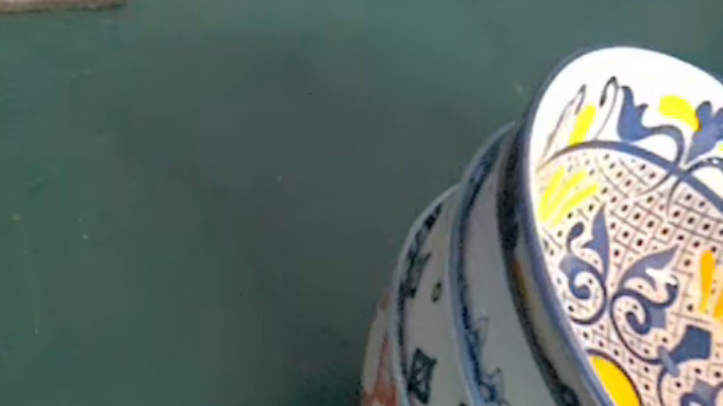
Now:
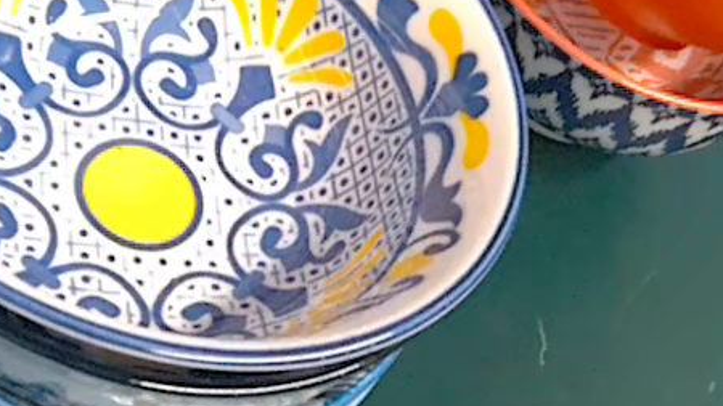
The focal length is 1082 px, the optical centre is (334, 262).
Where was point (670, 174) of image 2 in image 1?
out of view
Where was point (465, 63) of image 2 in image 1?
out of view
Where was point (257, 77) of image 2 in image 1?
[699, 338]
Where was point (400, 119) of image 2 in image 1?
out of view
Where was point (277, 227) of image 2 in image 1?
out of view
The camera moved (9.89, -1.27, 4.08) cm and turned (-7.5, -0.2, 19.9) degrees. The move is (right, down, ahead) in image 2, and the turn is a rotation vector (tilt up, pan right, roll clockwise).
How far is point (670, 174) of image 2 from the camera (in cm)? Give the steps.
Match in image 1: out of view, so can't triangulate
Estimated depth ≈ 32.8 cm
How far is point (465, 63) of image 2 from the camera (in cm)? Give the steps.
Match in image 1: out of view, so can't triangulate
Estimated depth ≈ 19.5 cm
